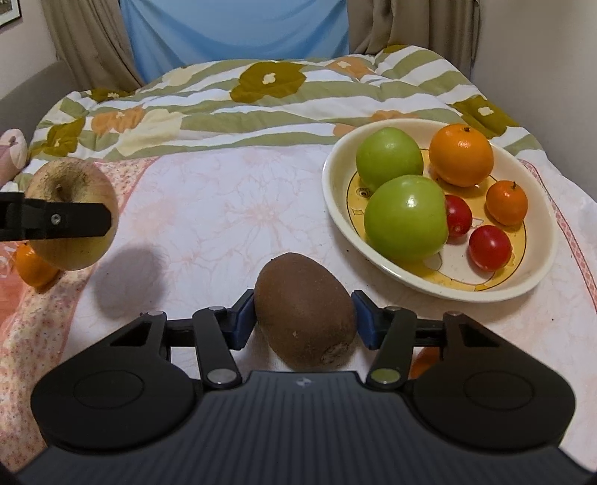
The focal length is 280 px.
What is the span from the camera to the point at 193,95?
843 mm

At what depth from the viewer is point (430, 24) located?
2.948 ft

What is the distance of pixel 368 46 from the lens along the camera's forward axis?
3.283ft

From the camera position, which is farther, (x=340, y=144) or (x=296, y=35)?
(x=296, y=35)

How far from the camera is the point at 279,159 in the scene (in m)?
0.273

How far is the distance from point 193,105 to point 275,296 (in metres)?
0.883

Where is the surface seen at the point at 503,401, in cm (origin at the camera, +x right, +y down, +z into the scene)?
(4.3, 3.6, 3.9)

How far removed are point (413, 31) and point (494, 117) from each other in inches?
23.10

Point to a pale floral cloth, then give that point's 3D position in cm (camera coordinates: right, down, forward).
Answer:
[223, 208], at (-6.8, -2.0, 23.3)

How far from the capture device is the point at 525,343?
13.3 centimetres

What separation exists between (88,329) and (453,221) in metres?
0.285

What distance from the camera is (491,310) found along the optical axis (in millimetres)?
153

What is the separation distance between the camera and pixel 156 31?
1.031 meters

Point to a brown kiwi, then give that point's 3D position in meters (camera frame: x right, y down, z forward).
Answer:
(304, 309), at (0.001, 0.033, 0.114)

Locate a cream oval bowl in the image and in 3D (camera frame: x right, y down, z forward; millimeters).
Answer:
(335,208), at (21, -14, 175)

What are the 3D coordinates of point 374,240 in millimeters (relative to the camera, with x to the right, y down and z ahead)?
(44, 6, 165)

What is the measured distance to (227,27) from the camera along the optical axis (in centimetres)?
108.0

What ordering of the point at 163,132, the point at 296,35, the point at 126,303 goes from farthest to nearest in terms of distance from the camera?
the point at 296,35
the point at 163,132
the point at 126,303

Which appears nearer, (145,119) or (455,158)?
(455,158)

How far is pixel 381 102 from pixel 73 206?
752 millimetres
